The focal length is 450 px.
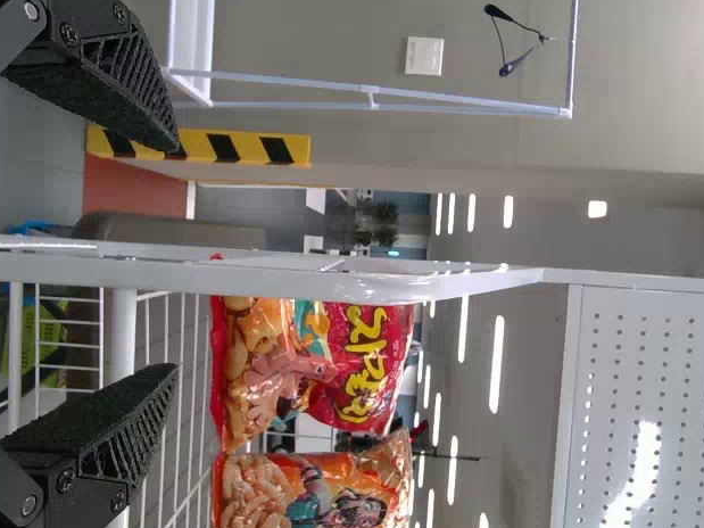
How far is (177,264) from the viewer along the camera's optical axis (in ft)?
0.736

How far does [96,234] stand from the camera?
513 mm

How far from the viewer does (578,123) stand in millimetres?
1458

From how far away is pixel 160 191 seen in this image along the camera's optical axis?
2.065 m

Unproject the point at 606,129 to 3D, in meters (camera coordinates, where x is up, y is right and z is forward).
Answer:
(0.445, 0.840, 1.453)

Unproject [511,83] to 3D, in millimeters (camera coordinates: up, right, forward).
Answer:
(600, 529, 1465)

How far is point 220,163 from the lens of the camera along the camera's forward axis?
1.606 m

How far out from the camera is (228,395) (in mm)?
368

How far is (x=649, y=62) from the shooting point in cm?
143.4

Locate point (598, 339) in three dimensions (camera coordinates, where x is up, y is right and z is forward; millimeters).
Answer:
(-81, 263, 474)

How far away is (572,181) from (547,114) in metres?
0.513

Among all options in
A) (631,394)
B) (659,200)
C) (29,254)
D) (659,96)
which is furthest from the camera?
(659,200)

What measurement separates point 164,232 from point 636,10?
1.643 meters

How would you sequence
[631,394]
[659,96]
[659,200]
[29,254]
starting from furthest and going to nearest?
[659,200] > [659,96] > [631,394] > [29,254]

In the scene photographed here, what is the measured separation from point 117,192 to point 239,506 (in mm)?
1654

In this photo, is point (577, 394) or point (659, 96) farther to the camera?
point (659, 96)

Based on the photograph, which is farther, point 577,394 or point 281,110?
point 281,110

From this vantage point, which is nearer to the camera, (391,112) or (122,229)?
(122,229)

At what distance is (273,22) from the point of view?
1.515 meters

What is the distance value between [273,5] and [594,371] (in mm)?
1538

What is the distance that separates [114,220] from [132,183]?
1.475 m

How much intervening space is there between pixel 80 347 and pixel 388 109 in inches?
43.77

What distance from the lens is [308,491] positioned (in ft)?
1.377
